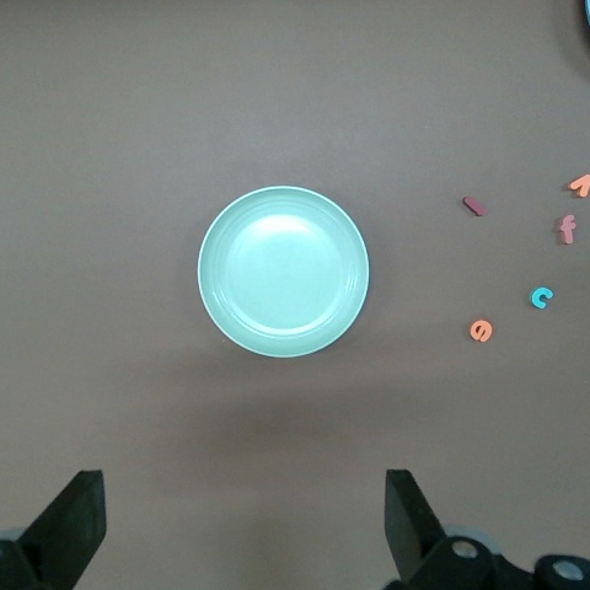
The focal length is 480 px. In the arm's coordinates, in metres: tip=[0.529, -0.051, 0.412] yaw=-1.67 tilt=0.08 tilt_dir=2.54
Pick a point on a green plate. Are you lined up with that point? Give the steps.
Green plate: at (282, 273)
Going straight down, the gripper lands at: (282, 297)
Offset right in the picture ≈ 0.000 m
Offset up in the picture ≈ 0.028 m
Picture right, in the arm's axes = (cos(yaw), sin(yaw)) = (cos(-1.67), sin(-1.67)) = (-0.099, -0.995)
Picture up, in the arm's axes = (-sin(yaw), cos(yaw)) = (0.995, -0.099)
Move = offset right × picture right + offset up × picture up = 0.000 × (-0.099, -0.995) + 0.028 × (0.995, -0.099) = (0.028, -0.003) m
Target = tip + move = (0.529, -0.051) + (0.028, -0.003) = (0.557, -0.054) m
Length of the move = √(0.028² + (-0.003)²) = 0.028 m
Lined up (within 0.02 m)? 0.028 ≥ 0.02, so no
